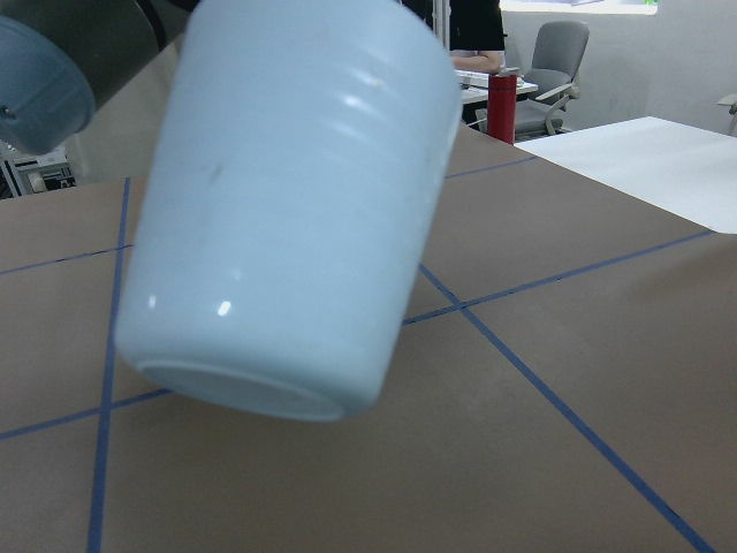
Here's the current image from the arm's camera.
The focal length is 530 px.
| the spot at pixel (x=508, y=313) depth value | 612 mm |
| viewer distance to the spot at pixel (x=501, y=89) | 1211 mm |
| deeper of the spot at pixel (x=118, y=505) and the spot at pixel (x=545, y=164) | the spot at pixel (x=545, y=164) |
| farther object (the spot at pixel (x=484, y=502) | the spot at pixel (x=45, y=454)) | the spot at pixel (x=45, y=454) |
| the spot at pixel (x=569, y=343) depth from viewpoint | 555 mm |
